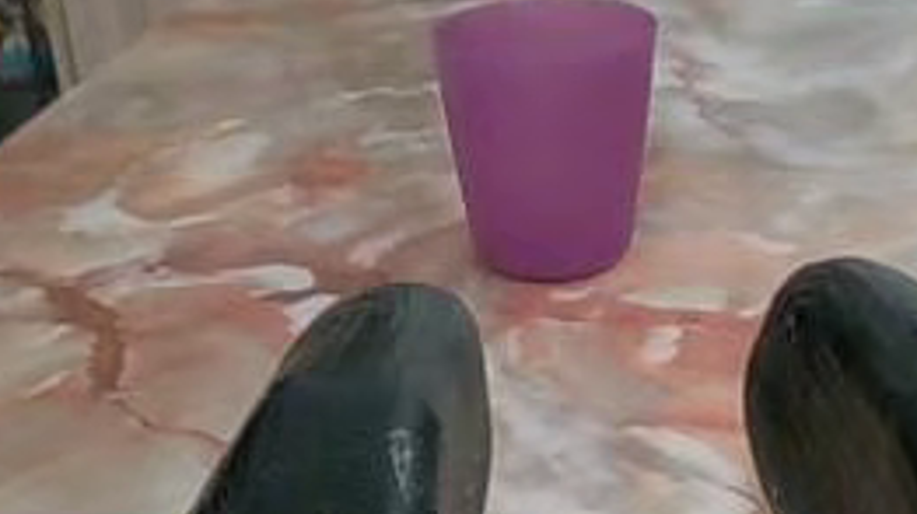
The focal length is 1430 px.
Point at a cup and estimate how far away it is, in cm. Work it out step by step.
Location: (558, 187)
Opposite edges: (453, 139), (645, 139)
Size in pixels = 645 - 453 = 192 px
True size ~ 5.8 cm
Depth = focal length * true size / size in pixels = 1430 * 5.8 / 192 = 43.2 cm
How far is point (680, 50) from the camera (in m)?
0.662
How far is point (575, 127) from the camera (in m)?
0.412
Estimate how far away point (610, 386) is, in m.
0.376
